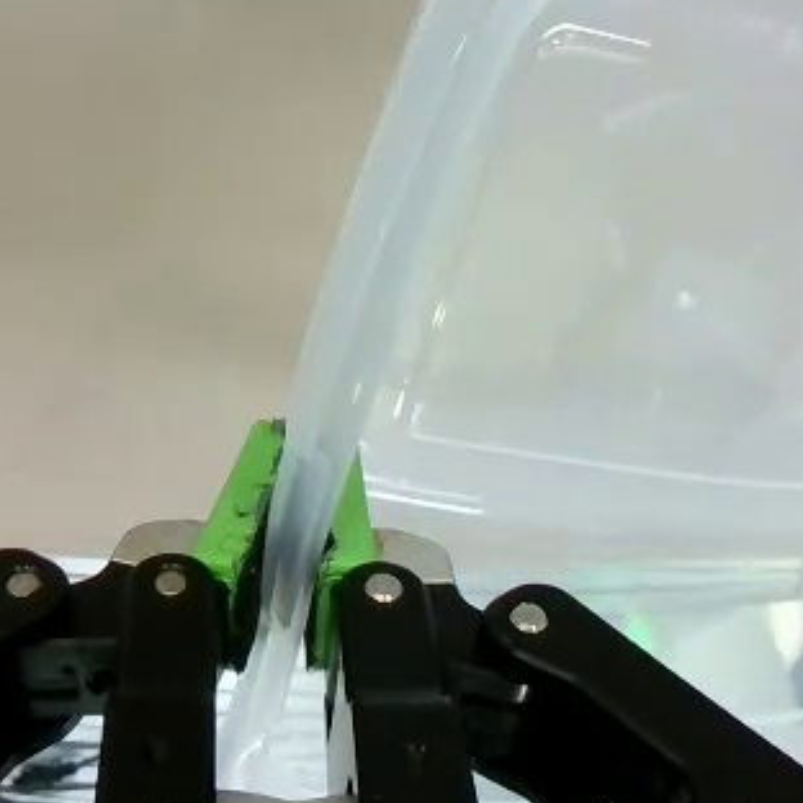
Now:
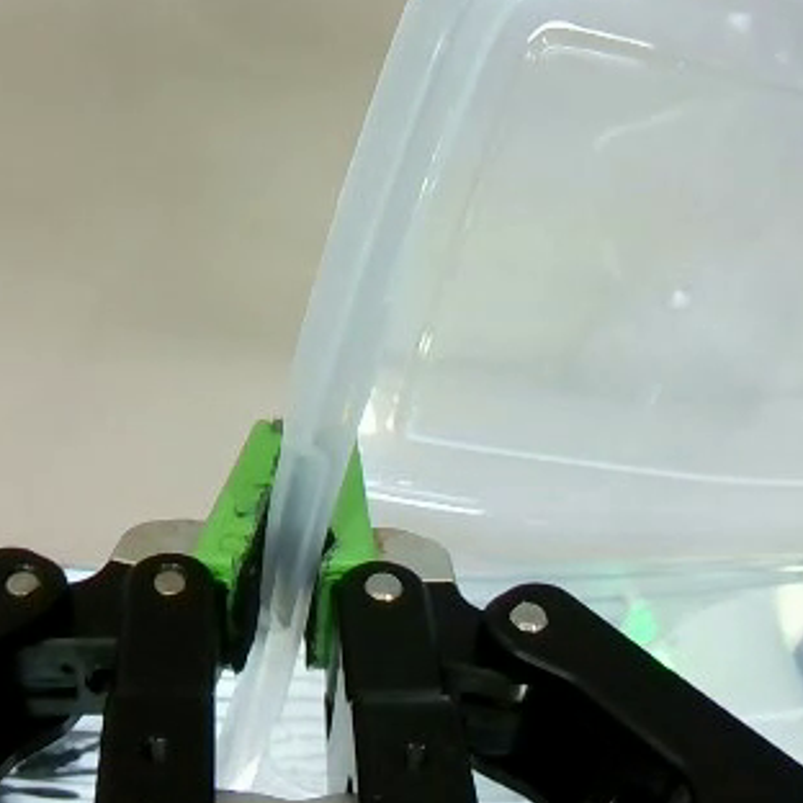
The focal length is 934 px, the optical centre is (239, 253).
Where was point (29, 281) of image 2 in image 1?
[56, 269]
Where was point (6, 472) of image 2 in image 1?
[24, 463]
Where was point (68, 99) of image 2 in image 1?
[101, 89]
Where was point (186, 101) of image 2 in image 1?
[215, 94]
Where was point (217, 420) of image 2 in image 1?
[234, 413]
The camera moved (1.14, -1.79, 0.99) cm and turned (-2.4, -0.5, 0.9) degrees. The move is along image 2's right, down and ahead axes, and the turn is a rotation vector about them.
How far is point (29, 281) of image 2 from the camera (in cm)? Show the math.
Same point in image 1: (56, 269)
Lens distortion: small
Without the rotation = (56, 269) rotated by (2.4, 0.5, -0.9) degrees = (64, 233)
Shift in y = 233 - 281 = -48 px
Pixels from centre = 233 - 253 = -20 px
Depth = (focal length · move down - pixels from centre · move ahead) / shift = (934 · (-1.79) - (-20) · 0.99) / (-48) = (-1671.86 - (-19.8)) / (-48) = -1652.06 / (-48) = 34.4 cm
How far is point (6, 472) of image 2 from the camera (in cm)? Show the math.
Same point in image 1: (24, 463)
Lens distortion: too large to triangulate
Estimated depth ≈ 38.5 cm
